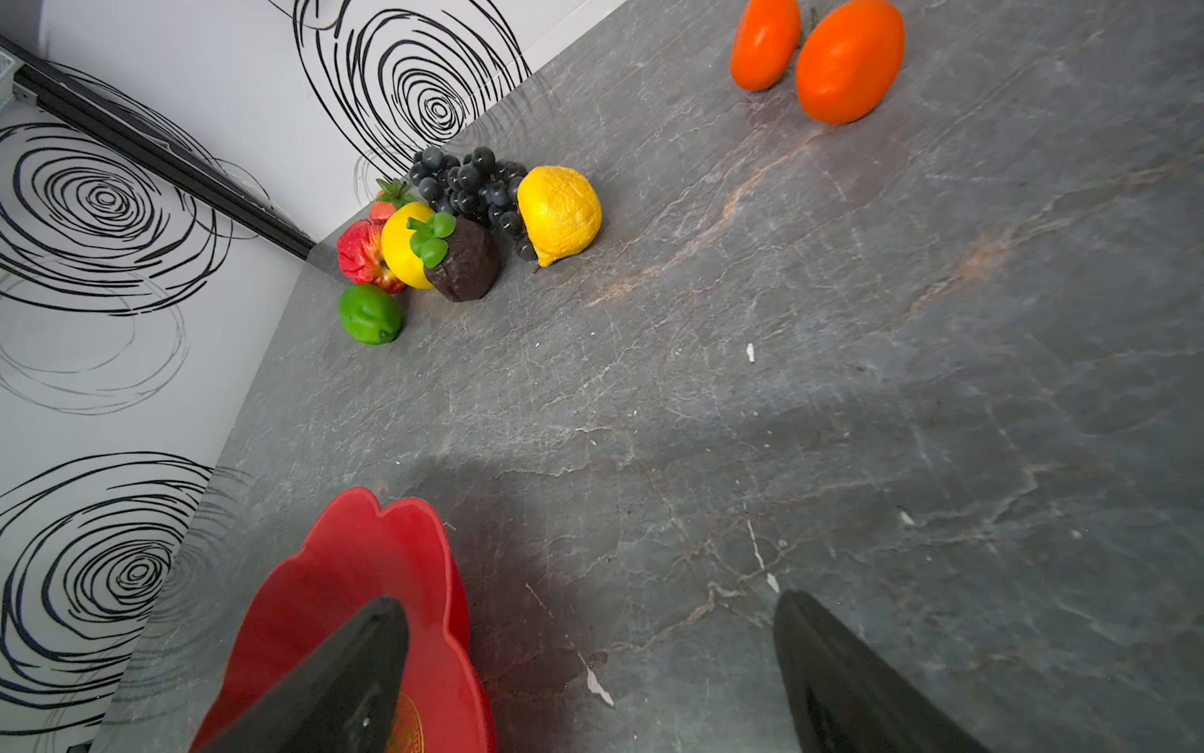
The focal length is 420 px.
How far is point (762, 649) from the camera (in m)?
0.148
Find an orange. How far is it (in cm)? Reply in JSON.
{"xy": [850, 58], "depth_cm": 18.1}
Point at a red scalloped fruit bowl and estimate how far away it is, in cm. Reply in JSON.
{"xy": [370, 553], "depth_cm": 25.8}
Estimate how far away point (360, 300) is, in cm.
39.6
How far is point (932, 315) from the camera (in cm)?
15.6
